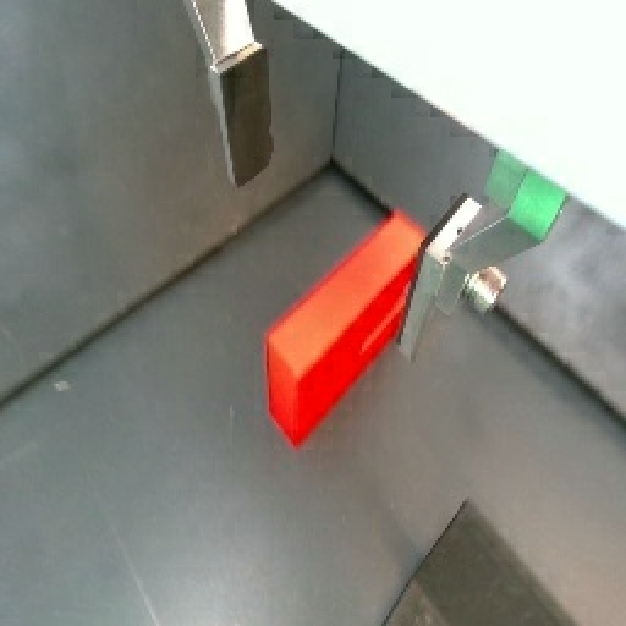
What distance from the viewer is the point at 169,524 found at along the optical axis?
0.655 feet

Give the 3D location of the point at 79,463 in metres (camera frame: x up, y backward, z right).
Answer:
(-0.063, -0.212, -0.127)

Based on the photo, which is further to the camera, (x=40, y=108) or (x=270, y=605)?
(x=40, y=108)

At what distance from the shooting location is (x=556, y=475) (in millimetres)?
220

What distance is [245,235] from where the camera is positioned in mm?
300

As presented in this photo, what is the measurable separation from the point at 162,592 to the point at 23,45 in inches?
9.39

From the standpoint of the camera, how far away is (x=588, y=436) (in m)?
0.232

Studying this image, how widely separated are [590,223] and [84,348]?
1.087ft

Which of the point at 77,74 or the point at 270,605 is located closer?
the point at 270,605

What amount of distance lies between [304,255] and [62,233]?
0.526ft

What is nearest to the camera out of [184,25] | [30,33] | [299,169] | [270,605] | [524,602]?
[524,602]

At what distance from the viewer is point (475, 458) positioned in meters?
0.223

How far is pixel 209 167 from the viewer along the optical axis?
276mm

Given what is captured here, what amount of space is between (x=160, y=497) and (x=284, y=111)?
0.230 meters

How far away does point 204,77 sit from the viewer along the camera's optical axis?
27.0cm

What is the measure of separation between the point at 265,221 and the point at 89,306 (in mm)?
135

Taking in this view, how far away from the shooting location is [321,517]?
0.672 ft

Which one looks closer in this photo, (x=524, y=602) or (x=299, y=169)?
(x=524, y=602)

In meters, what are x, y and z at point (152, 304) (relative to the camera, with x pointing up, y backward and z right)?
(0.005, -0.265, -0.107)

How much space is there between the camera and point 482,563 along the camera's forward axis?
0.169m

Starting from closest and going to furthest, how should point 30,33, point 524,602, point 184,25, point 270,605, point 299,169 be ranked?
point 524,602 → point 270,605 → point 30,33 → point 184,25 → point 299,169

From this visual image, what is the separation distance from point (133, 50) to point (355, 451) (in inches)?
9.32

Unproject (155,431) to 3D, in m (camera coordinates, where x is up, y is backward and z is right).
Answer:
(-0.052, -0.223, -0.088)
